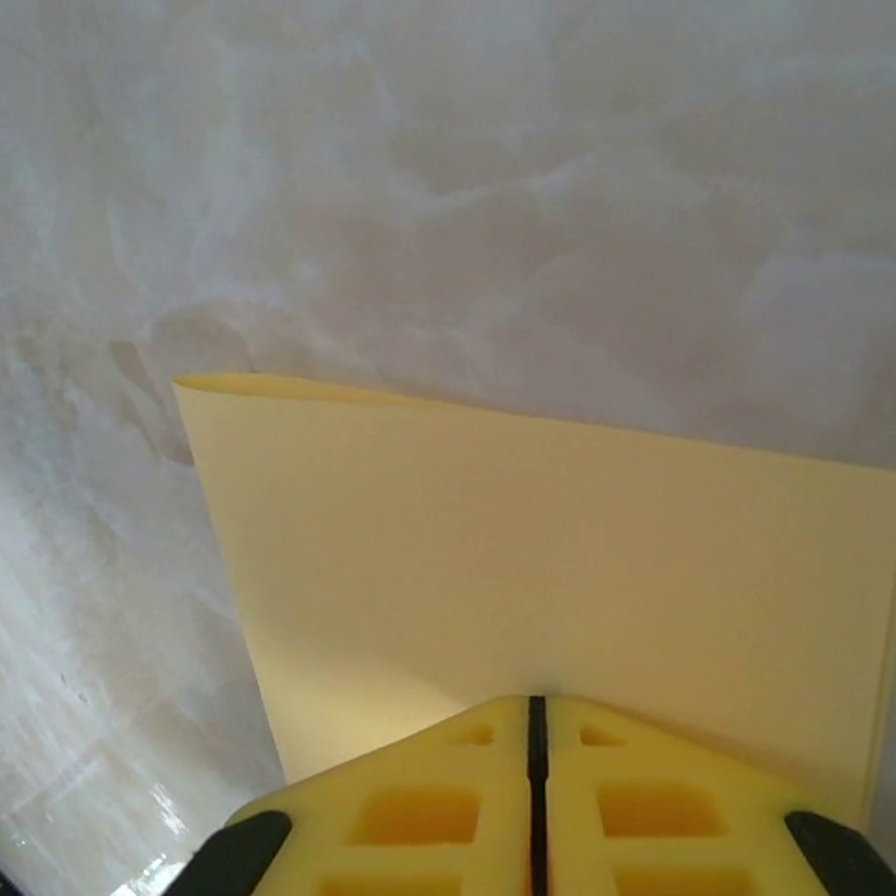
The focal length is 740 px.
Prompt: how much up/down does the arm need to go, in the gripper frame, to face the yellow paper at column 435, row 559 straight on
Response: up by 0.021 metres

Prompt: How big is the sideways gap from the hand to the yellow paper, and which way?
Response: left by 0.013 metres

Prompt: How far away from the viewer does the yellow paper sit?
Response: 0.092 metres

